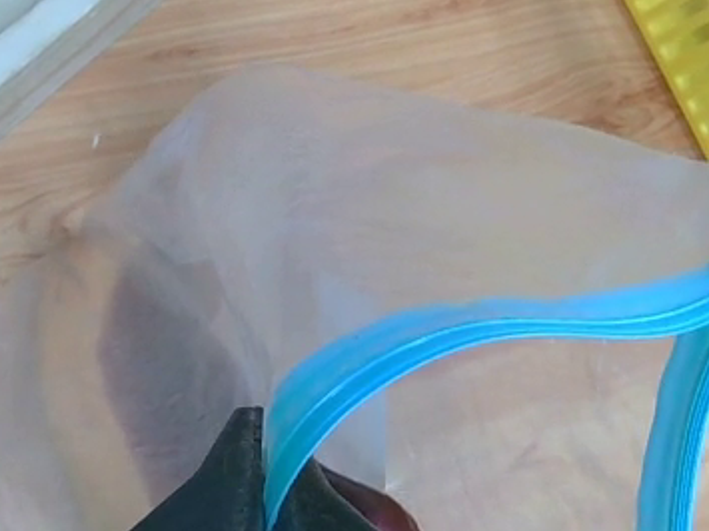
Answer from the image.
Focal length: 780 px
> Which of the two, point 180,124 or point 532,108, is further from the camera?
point 532,108
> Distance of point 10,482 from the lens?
0.320 m
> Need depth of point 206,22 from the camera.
0.384 m
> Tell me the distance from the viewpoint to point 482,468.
0.399 m
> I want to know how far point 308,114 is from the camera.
0.391 m
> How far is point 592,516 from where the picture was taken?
0.415 m
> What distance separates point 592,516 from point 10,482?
0.293 m
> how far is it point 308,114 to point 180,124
0.063 m
